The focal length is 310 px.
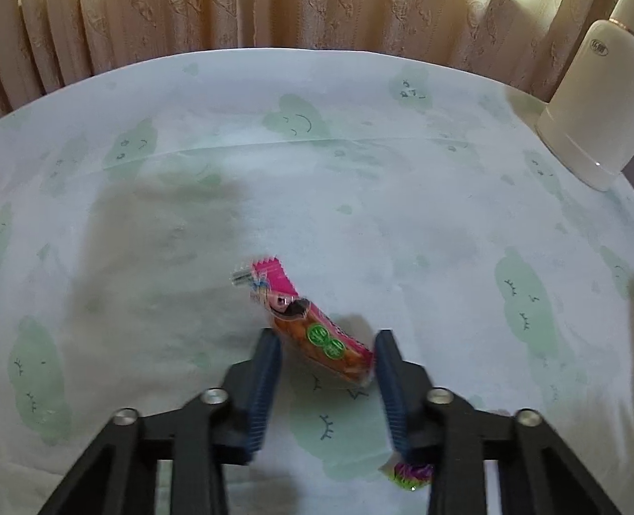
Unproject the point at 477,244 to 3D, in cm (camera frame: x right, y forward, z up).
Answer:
(9.6, 16.7, 0.8)

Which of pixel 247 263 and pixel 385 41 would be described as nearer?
pixel 247 263

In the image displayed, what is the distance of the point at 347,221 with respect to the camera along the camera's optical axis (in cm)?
16.5

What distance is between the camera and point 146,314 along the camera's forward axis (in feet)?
0.412

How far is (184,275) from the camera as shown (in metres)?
0.138

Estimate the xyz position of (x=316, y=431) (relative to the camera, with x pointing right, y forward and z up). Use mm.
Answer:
(-1, 109, -69)

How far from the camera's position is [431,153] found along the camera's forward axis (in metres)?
0.207

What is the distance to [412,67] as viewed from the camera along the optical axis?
0.814 feet

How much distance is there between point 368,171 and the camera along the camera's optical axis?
0.613 ft

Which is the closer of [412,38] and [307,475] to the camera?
[307,475]

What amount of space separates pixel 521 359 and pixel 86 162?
0.308 m

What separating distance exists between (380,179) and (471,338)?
0.354ft

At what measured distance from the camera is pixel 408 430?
0.223 ft

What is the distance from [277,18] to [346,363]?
0.730m

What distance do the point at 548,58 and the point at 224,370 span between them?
1.163 m

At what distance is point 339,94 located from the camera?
233mm

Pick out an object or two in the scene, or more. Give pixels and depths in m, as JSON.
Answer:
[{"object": "pink-and-orange foil snack bar", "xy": [310, 327], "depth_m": 0.112}]
